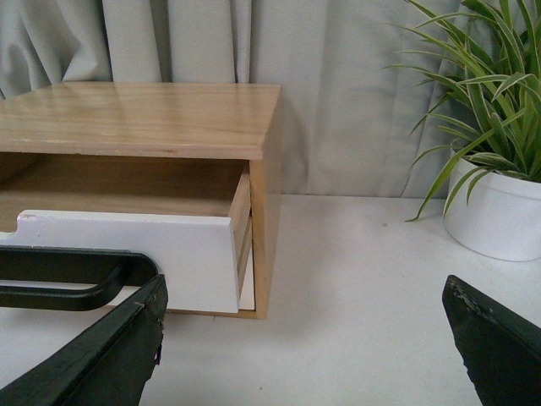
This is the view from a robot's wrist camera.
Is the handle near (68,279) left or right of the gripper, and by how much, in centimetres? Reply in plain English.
In the left-right direction, the handle near (68,279) is displaced from the claw by 14.7 centimetres to the left.
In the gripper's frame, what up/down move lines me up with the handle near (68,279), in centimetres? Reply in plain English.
For the arm to point straight at the handle near (68,279), its up/down shift in the gripper's frame is 8.8 centimetres down.
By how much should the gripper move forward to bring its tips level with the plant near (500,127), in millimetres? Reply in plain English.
The along-axis distance from the fingertips to the plant near (500,127) works out to 334 millimetres.
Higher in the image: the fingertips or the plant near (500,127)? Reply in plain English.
In the image, the plant near (500,127) appears higher than the fingertips.
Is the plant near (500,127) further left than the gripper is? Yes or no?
no
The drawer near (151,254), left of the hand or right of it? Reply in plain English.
Compared with the jaws, the drawer near (151,254) is off to the left.
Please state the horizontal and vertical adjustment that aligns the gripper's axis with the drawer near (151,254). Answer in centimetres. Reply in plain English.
The in-plane displacement from the gripper axis to the drawer near (151,254) amounts to 8.6 centimetres to the left and 6.6 centimetres down.
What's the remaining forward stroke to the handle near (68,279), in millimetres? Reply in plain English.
Along the gripper's pointing direction, the handle near (68,279) lies ahead of the fingertips by 97 millimetres.
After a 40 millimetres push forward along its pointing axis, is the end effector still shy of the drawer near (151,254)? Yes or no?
yes
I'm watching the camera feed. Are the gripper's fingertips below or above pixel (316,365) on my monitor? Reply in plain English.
The gripper's fingertips appear above pixel (316,365) in the frame.
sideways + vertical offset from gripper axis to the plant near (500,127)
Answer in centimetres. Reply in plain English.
The in-plane displacement from the gripper axis to the plant near (500,127) amounts to 27.7 centimetres to the right and 5.2 centimetres down.
